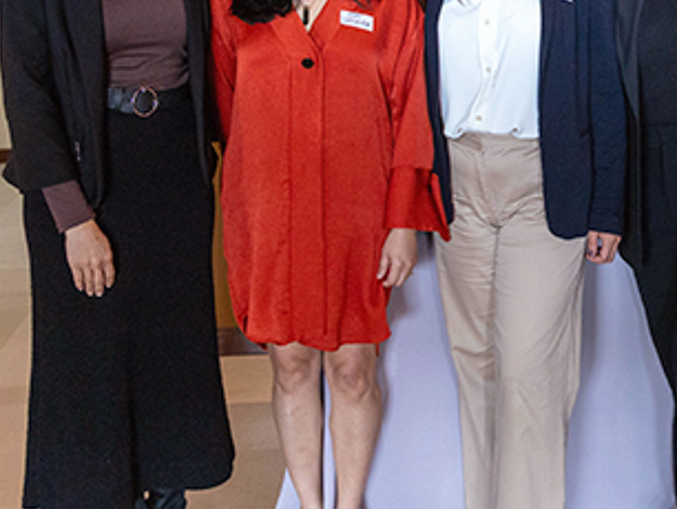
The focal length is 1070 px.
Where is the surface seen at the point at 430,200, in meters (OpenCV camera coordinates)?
(0.20, -0.12, 2.29)

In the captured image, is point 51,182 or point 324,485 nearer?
point 51,182

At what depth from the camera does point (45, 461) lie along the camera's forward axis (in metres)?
2.39

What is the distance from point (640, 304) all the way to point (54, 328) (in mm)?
1342

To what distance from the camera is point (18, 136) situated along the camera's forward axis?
7.09ft

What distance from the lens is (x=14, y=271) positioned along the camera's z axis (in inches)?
206

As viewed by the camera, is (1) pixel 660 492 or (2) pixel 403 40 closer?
(2) pixel 403 40

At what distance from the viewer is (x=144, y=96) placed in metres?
2.20

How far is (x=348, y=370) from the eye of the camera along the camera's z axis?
2.47 meters

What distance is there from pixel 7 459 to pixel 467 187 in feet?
6.18

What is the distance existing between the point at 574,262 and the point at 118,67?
1020mm

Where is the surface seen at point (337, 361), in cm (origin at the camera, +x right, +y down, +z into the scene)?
(0, 24, 247)

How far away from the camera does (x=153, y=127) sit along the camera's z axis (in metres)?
2.22

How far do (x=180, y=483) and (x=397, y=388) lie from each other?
0.54m

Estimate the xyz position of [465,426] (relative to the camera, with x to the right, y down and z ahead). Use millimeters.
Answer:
(300, 399, 2538)

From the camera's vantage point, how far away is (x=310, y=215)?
2.23m

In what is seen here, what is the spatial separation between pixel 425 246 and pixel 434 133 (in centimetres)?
44

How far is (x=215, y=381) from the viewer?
247 centimetres

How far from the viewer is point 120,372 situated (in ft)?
7.69

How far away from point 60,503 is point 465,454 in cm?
89
